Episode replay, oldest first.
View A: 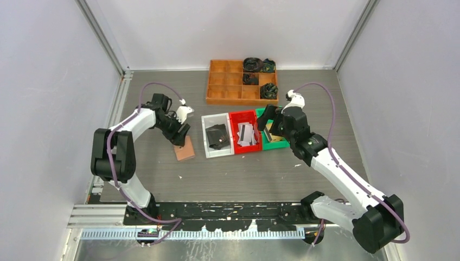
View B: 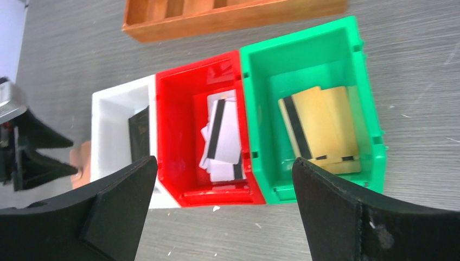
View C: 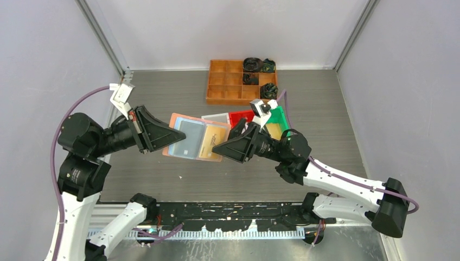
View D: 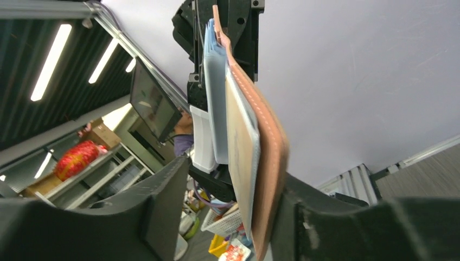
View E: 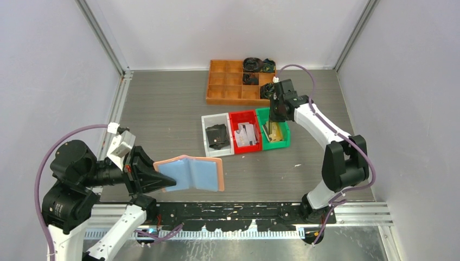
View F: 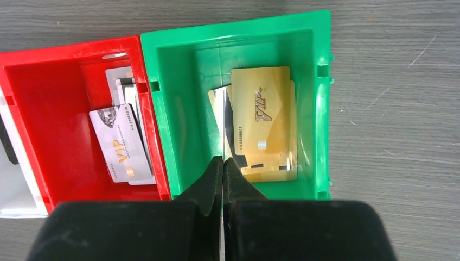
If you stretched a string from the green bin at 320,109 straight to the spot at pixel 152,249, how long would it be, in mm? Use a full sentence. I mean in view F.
The green bin at 320,109 and the spot at pixel 152,249 are 144 mm apart.
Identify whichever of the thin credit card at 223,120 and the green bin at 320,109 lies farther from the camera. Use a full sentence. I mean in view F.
Given the thin credit card at 223,120 and the green bin at 320,109, the farther one from the lens is the thin credit card.
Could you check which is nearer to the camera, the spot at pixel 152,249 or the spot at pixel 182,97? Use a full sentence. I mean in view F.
Comparing the spot at pixel 152,249 with the spot at pixel 182,97, the nearer to the camera is the spot at pixel 152,249.
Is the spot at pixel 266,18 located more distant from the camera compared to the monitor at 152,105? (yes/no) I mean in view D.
no
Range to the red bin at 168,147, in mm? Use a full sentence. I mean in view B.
Along the camera's viewing axis, the red bin at 168,147 is 299 mm out.
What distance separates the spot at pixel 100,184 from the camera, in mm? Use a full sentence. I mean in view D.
The spot at pixel 100,184 has a depth from the camera of 3737 mm.
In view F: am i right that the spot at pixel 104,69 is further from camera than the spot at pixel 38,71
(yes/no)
yes
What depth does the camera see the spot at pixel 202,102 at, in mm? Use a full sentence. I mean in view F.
Along the camera's viewing axis, the spot at pixel 202,102 is 234 mm out.
